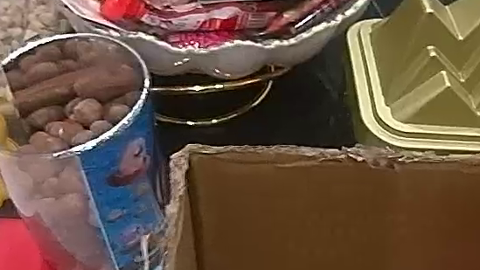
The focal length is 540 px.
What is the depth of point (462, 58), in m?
0.301
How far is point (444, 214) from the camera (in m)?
0.253
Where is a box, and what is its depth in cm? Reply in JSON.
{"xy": [286, 245], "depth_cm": 27.3}
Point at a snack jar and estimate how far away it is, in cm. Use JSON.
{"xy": [77, 158], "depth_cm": 25.1}
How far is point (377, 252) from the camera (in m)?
0.280
